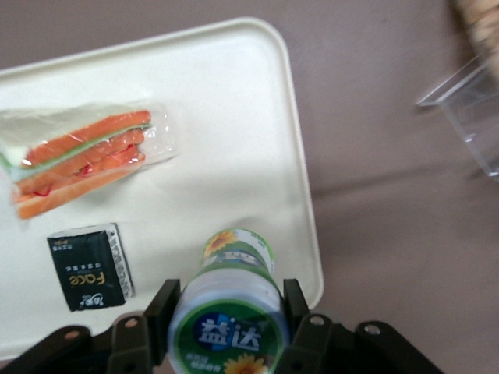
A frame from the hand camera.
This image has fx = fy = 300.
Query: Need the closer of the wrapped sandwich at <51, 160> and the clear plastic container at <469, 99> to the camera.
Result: The wrapped sandwich.
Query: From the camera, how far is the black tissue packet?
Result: 26.1 centimetres.
